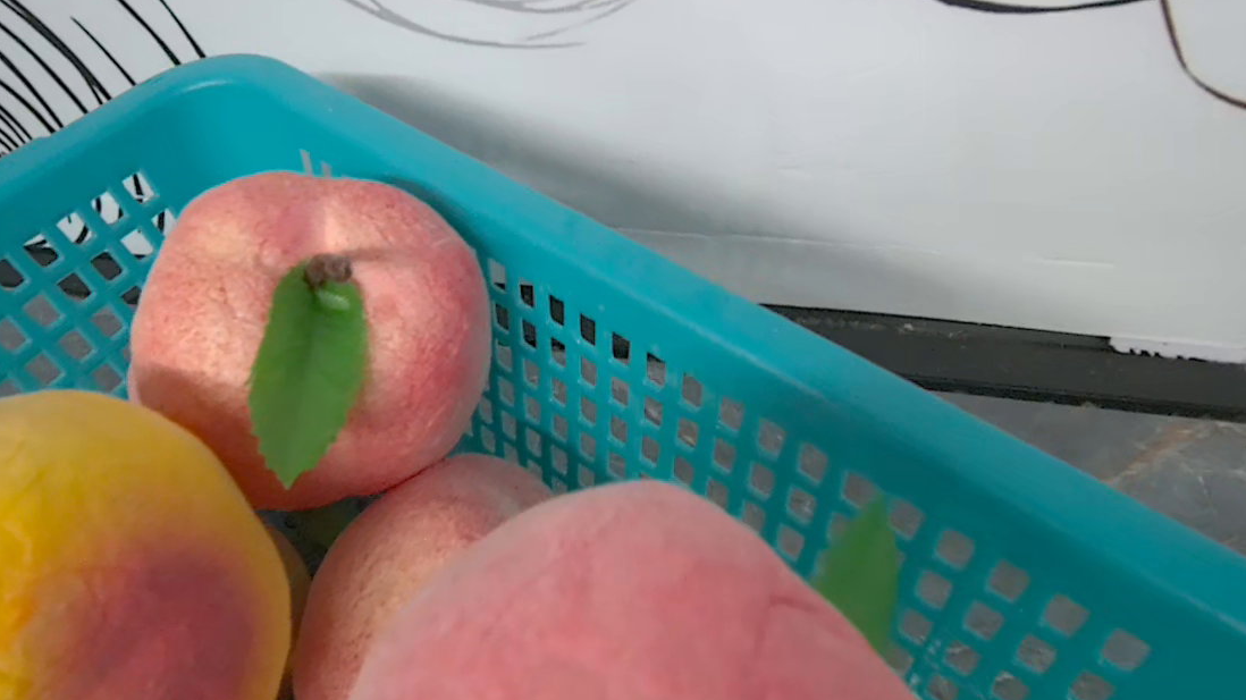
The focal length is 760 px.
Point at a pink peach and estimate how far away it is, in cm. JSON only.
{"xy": [271, 219], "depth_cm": 16.8}
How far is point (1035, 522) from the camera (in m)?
0.14
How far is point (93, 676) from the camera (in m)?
0.11
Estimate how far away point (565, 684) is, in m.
0.07
